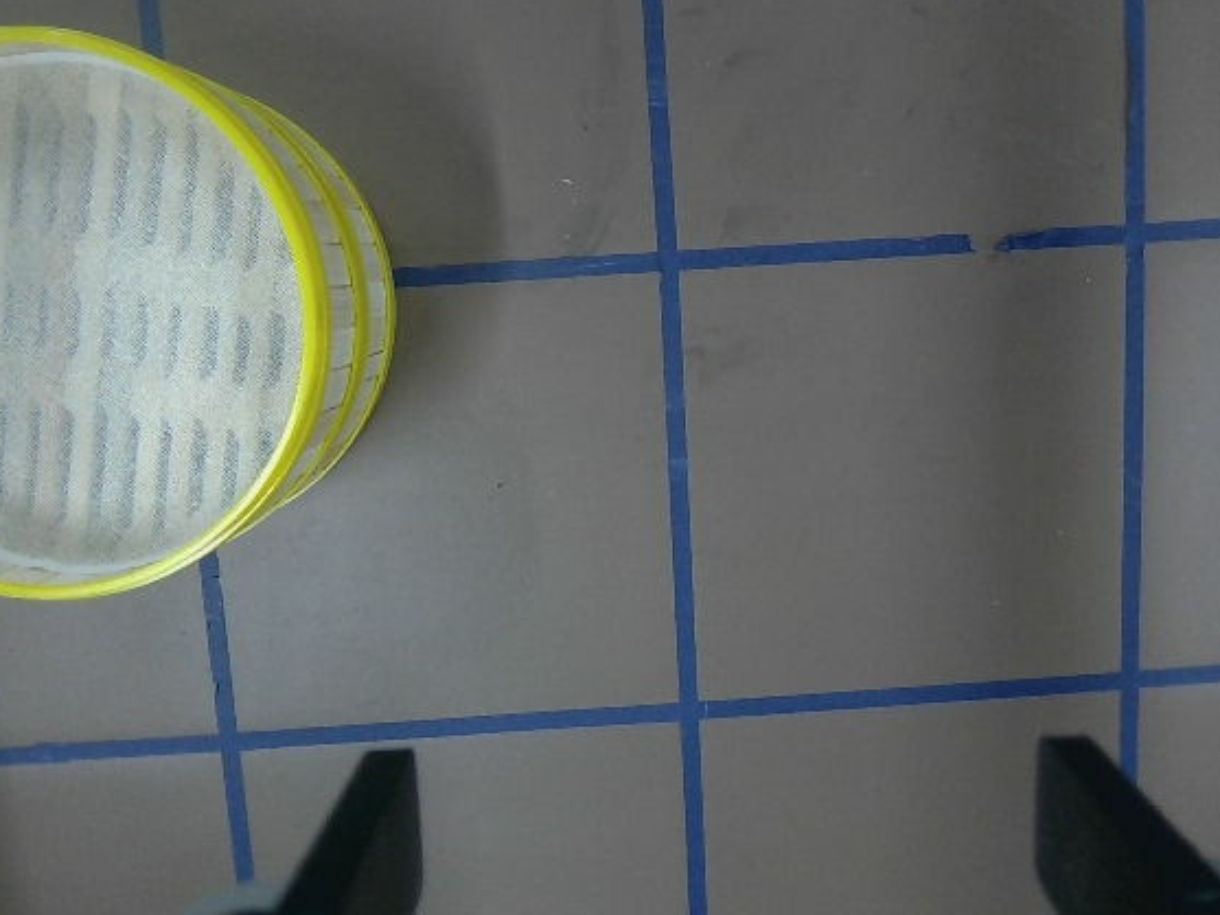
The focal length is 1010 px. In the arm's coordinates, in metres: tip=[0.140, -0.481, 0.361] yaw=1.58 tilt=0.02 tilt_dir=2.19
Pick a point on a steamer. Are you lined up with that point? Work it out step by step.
Steamer: pixel (136, 303)
Going straight down, the gripper lands at: (657, 447)
Offset right in the image ~ -0.216 m
Offset up in the image ~ 0.078 m
Image right, in the arm's axes = (cos(yaw), sin(yaw)) = (cos(1.58), sin(1.58)) = (-0.009, 1.000)
Image up, in the arm's axes = (-sin(yaw), cos(yaw)) = (-1.000, -0.009)
Move = offset right * image right + offset up * image up = -0.216 * (-0.009, 1.000) + 0.078 * (-1.000, -0.009) = (-0.076, -0.217) m
Goal = tip + move = (0.140, -0.481) + (-0.076, -0.217) = (0.064, -0.698) m
Distance to move = sqrt((-0.076)**2 + (-0.217)**2) = 0.230 m
Lined up (within 0.02 m)? 0.230 >= 0.02, so no
